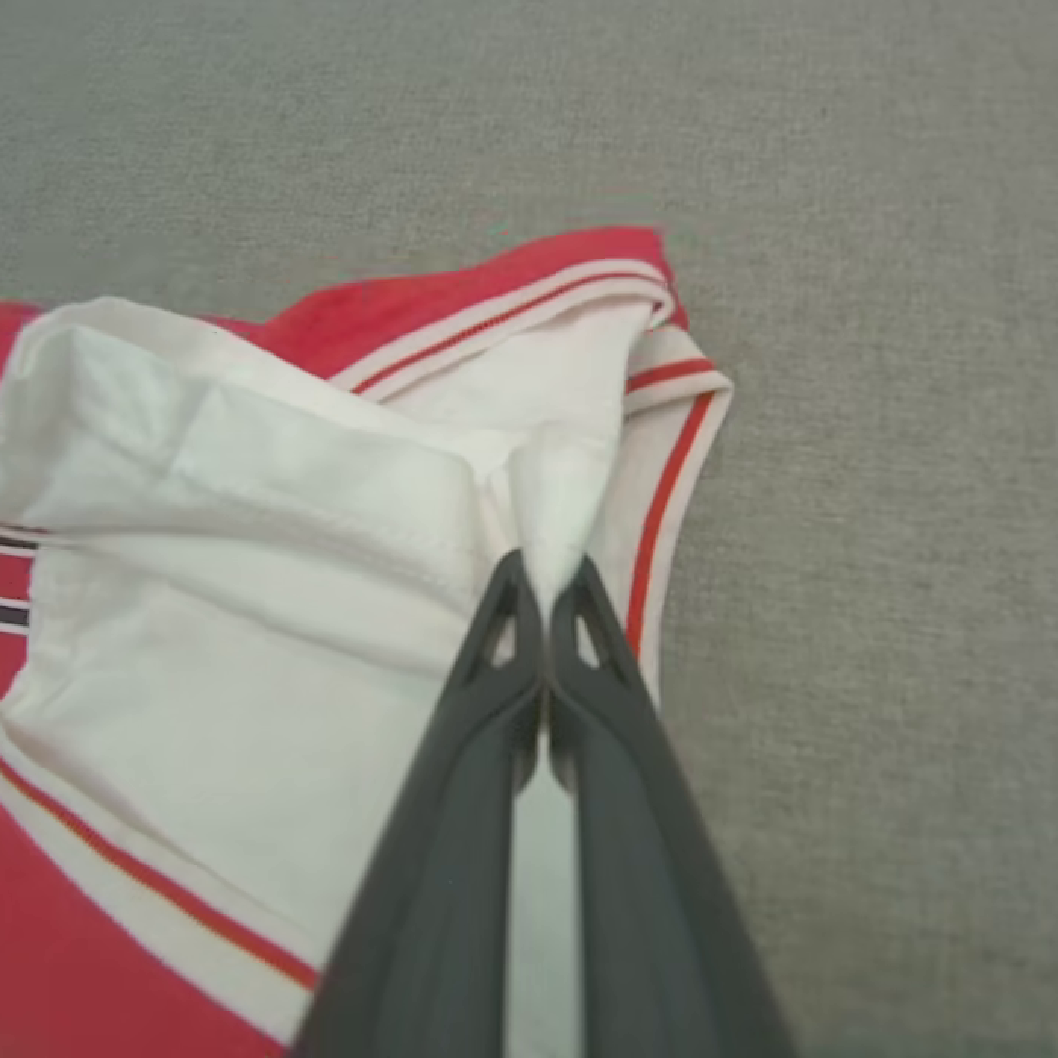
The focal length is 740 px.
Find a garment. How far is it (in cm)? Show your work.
Location: (526, 373)
Opposite edges: (140, 308), (202, 987)
Span in the image = √((202 − 140)² + (987 − 308)²) = 682 px
True span ≈ 13.3 cm
Distance = focal length × true span / span in the image = 740 × 13.3 / 682 = 14.4 cm
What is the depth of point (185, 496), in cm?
14.4
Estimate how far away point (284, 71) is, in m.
0.246
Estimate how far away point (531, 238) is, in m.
0.197
